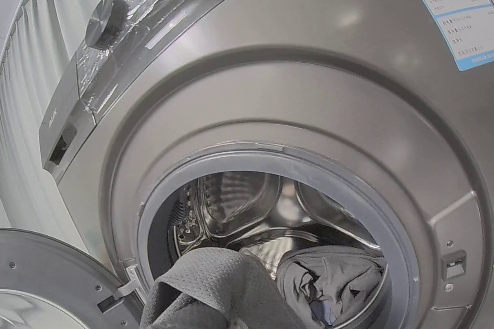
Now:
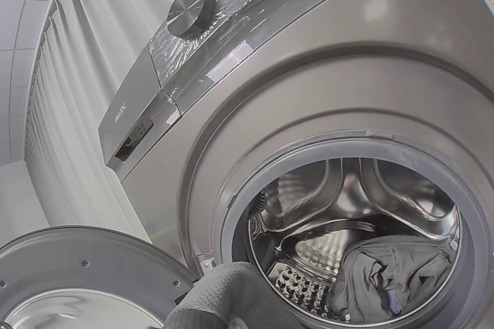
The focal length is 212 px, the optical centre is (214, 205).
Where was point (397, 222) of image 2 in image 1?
[337, 232]
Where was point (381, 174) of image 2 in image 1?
hidden
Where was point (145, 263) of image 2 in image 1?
[68, 267]
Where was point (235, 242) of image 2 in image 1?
[151, 251]
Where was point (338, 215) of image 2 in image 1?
[278, 223]
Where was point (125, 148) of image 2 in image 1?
[59, 152]
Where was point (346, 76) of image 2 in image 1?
[238, 83]
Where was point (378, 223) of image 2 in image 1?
[318, 232]
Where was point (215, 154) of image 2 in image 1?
[127, 163]
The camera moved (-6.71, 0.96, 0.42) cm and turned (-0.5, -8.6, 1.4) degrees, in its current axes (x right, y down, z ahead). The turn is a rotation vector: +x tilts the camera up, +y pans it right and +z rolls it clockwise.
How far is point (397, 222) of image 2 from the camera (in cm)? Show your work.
In image 1: (337, 232)
Lens distortion: too large to triangulate
Depth ≈ 36.2 cm
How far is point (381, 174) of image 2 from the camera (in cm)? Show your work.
In image 1: hidden, so can't triangulate
Depth ≈ 35.7 cm
